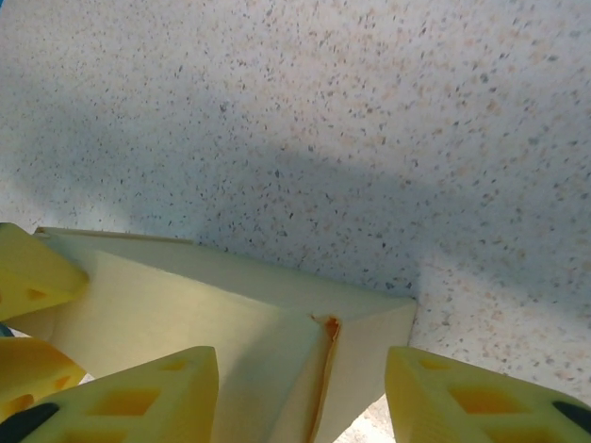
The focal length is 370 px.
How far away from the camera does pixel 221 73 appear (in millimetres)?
272

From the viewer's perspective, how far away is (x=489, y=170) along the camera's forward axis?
0.175 meters

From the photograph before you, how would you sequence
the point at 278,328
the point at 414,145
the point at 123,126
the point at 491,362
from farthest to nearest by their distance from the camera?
the point at 123,126
the point at 414,145
the point at 491,362
the point at 278,328

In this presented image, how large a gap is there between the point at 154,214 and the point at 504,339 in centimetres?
24.4

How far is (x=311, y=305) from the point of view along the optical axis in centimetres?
11.5

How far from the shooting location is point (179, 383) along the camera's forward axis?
0.233 ft

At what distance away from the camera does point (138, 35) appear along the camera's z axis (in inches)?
13.01

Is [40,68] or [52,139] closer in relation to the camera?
[52,139]

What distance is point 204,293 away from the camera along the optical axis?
117mm

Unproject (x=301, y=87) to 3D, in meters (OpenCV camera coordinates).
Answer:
(0.004, -0.085, 0.235)

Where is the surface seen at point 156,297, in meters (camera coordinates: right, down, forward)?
(-0.047, 0.026, 0.125)

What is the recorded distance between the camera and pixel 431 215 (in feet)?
0.608

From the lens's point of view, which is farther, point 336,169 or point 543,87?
point 336,169

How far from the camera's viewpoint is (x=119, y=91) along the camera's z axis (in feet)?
1.088

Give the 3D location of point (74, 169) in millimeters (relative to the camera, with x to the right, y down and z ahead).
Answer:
(-210, -50, 349)

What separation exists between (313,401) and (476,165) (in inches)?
5.37

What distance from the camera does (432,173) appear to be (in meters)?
0.188

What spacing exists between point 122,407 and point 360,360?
0.077 metres

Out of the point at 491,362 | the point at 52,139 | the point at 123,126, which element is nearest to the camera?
the point at 491,362

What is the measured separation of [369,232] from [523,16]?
12.8 centimetres

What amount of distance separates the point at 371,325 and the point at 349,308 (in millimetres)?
10

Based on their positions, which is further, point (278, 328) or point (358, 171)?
point (358, 171)

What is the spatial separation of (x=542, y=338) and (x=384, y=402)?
0.258 ft
